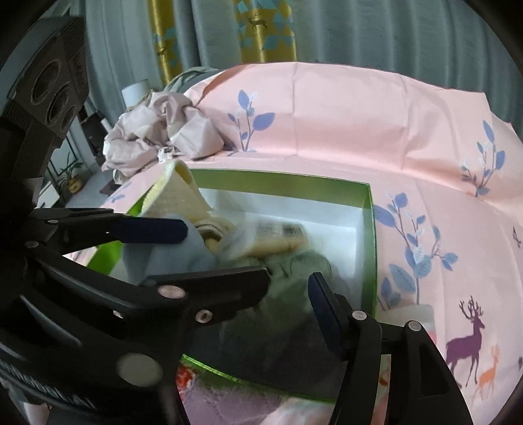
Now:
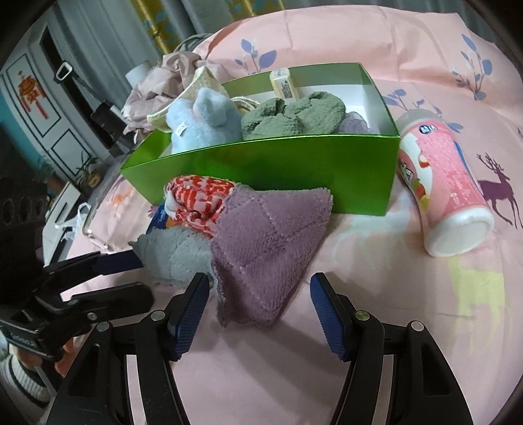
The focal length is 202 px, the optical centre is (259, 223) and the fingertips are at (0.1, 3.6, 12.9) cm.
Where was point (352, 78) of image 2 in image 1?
[354, 200]
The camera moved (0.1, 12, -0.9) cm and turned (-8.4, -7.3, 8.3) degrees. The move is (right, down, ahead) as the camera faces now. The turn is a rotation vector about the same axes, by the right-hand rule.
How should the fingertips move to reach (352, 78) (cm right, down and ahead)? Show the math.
Same point in image 1: (354, 200)
Lens distortion: too large to triangulate
Depth by eye ≈ 19.4 cm
Right of the camera ≈ 12.4 cm
Down from the camera ≈ -19.2 cm
From the fingertips = (right, down, depth) - fingertips = (12.4, -19.2, 19.4) - (0.1, 3.6, 12.9) = (12.3, -22.8, 6.5) cm
Is that point where the fingertips would close? no
